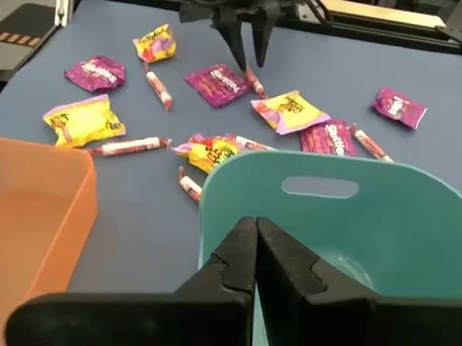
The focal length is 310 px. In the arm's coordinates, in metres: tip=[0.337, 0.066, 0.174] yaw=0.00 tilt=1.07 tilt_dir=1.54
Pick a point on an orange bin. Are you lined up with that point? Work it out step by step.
Orange bin: pixel (9, 208)
Going straight down, the gripper lands: below the image
Error right in the image ≈ -0.212 m
Error up in the image ≈ 0.110 m
Image right, in the arm's axes = (cos(yaw), sin(yaw)) = (cos(0.00), sin(0.00)) = (1.000, 0.000)
Image up, in the arm's axes = (-sin(yaw), cos(yaw)) = (0.000, 1.000)
Move = error right * image right + error up * image up = -0.212 * (1.000, 0.000) + 0.110 * (0.000, 1.000) = (-0.212, 0.110) m
Target = tip + move = (0.337, 0.066) + (-0.212, 0.110) = (0.125, 0.176) m
Length of the move = sqrt((-0.212)^2 + 0.110^2) = 0.239 m
Lined up (within 0.02 m)? 0.239 >= 0.02, so no
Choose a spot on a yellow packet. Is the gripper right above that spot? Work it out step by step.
Yellow packet: pixel (84, 121)
Going straight down, the gripper lands: below the image
Error right in the image ≈ -0.169 m
Error up in the image ≈ 0.217 m
Image right, in the arm's axes = (cos(yaw), sin(yaw)) = (cos(0.00), sin(0.00)) = (1.000, 0.000)
Image up, in the arm's axes = (-sin(yaw), cos(yaw)) = (0.000, 1.000)
Move = error right * image right + error up * image up = -0.169 * (1.000, 0.000) + 0.217 * (0.000, 1.000) = (-0.169, 0.217) m
Target = tip + move = (0.337, 0.066) + (-0.169, 0.217) = (0.168, 0.283) m
Length of the move = sqrt((-0.169)^2 + 0.217^2) = 0.275 m
Lined up (within 0.02 m)? 0.275 >= 0.02, so no
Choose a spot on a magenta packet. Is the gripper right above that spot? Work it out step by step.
Magenta packet: pixel (96, 73)
Going straight down, the gripper lands: below the image
Error right in the image ≈ -0.187 m
Error up in the image ≈ 0.326 m
Image right, in the arm's axes = (cos(yaw), sin(yaw)) = (cos(0.00), sin(0.00)) = (1.000, 0.000)
Image up, in the arm's axes = (-sin(yaw), cos(yaw)) = (0.000, 1.000)
Move = error right * image right + error up * image up = -0.187 * (1.000, 0.000) + 0.326 * (0.000, 1.000) = (-0.187, 0.326) m
Target = tip + move = (0.337, 0.066) + (-0.187, 0.326) = (0.150, 0.392) m
Length of the move = sqrt((-0.187)^2 + 0.326^2) = 0.376 m
Lined up (within 0.02 m)? 0.376 >= 0.02, so no
